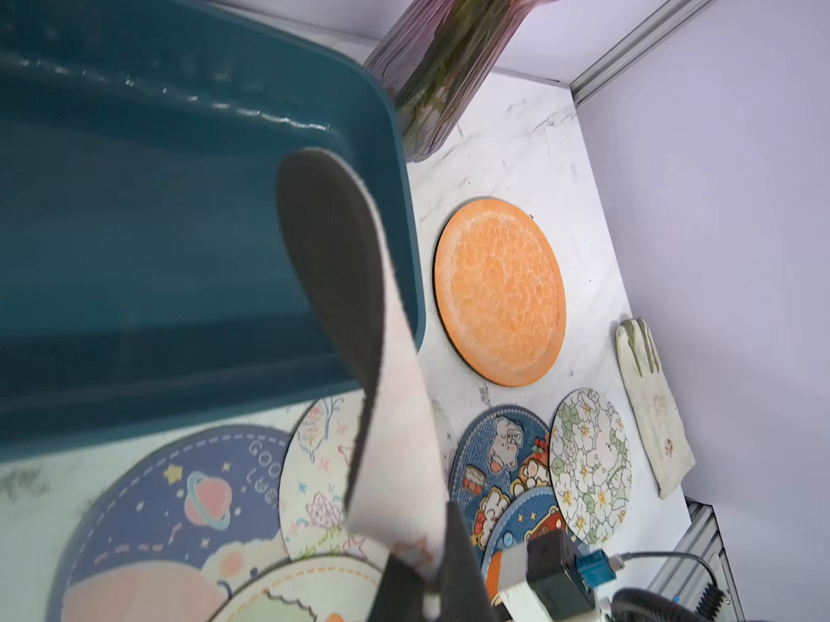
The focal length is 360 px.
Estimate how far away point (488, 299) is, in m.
0.42
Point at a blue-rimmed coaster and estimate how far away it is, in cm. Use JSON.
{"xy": [499, 466], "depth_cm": 39.3}
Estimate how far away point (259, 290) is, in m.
0.28
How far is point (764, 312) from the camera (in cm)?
52.0
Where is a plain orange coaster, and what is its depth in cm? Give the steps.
Position in the image: (499, 289)
Edges: (473, 201), (526, 384)
Apparent span = √((526 - 473)² + (384 - 201)²) = 191 px
Actual span ≈ 21.3 cm
Distance from the camera = focal length · actual span / apparent span = 360 · 21.3 / 191 = 40.1 cm
